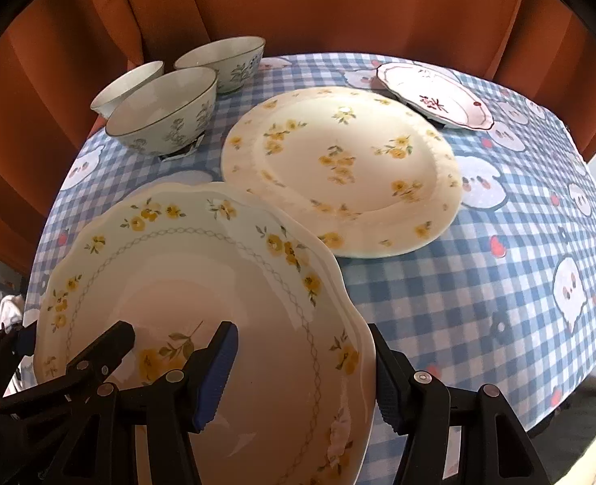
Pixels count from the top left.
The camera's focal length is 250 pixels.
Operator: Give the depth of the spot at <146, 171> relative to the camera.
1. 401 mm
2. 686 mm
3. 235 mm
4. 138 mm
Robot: 3
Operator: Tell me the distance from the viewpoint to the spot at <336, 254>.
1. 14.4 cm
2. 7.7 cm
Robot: 1
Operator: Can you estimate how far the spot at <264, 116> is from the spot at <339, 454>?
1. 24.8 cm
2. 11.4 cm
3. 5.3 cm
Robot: 1
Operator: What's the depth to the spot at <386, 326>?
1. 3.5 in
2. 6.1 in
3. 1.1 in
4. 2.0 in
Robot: 2
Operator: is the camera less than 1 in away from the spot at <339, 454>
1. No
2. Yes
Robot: 1
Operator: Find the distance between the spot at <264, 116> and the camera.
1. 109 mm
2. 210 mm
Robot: 2
